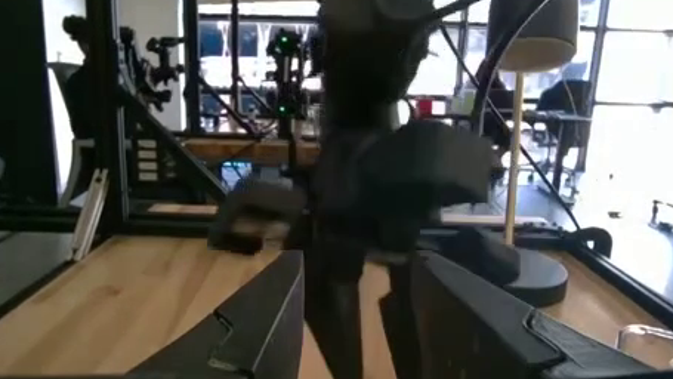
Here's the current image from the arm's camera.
Operator: What's the camera depth reading for the spot at (195, 351)?
Robot: ~0.2 feet
Operator: Find the depth of the spot at (159, 138).
Robot: ~2.5 feet
Operator: Quick one: depth of the spot at (667, 253)?
Robot: ~11.0 feet
Operator: Is the spot at (253, 264) farther from the camera than the spot at (653, 144), or is it the other way around?
Robot: The spot at (653, 144)
